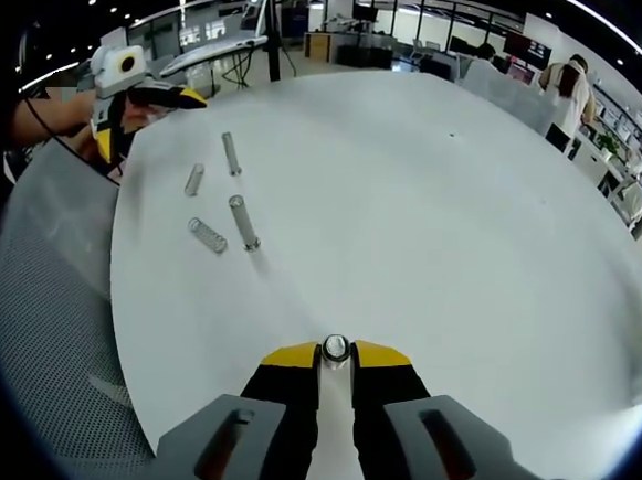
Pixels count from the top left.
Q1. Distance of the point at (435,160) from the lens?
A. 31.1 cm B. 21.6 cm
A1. A

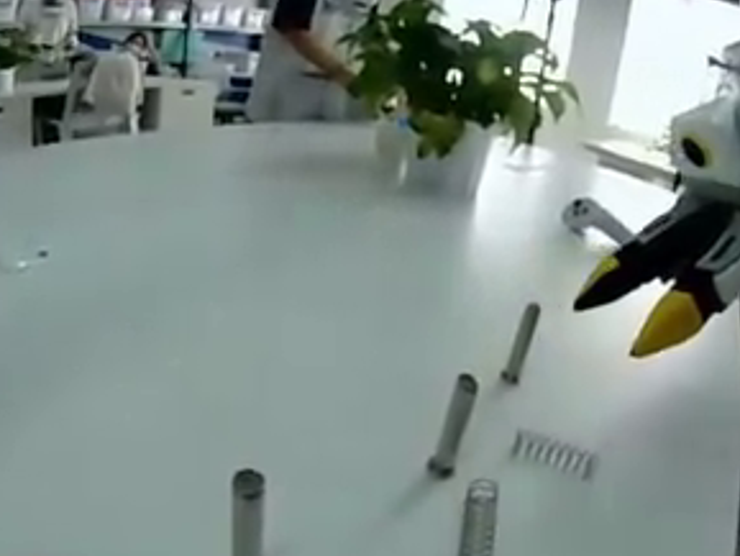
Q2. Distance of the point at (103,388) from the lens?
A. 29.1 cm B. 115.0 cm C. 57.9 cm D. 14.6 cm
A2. A

